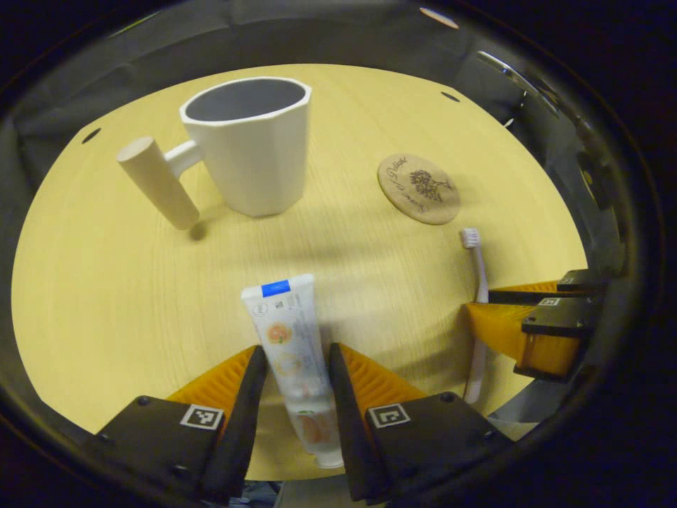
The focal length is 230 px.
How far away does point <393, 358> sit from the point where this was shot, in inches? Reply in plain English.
Estimated at 5.5 inches.

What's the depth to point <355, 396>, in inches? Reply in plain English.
Somewhere near 3.2 inches.

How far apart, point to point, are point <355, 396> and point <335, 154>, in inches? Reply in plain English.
approx 8.4 inches

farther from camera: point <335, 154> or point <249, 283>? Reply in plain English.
Point <335, 154> lies farther out.

